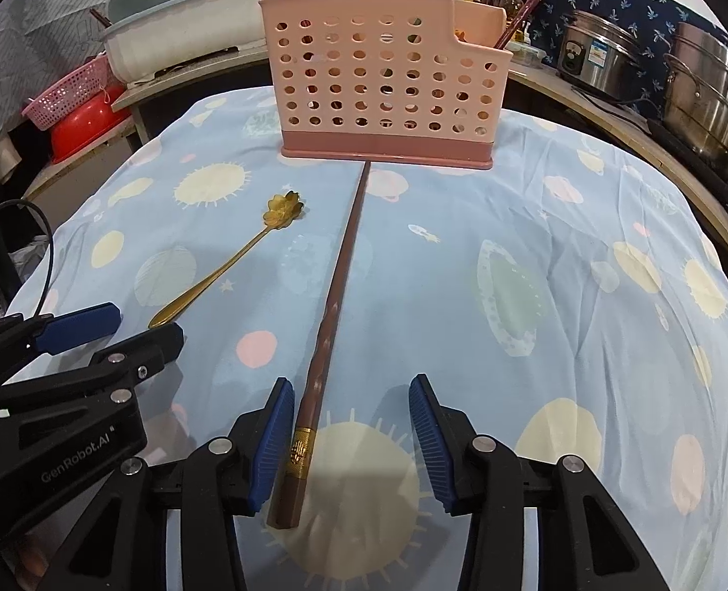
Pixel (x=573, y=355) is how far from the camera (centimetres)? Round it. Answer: 13 centimetres.
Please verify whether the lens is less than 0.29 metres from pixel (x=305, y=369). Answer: Yes.
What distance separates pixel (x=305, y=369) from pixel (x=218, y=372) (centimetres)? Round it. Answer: 4 centimetres.
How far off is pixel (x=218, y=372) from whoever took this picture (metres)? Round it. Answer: 0.13 metres.
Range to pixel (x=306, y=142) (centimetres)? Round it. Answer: 24 centimetres.
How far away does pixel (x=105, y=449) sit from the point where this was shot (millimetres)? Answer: 56 millimetres.
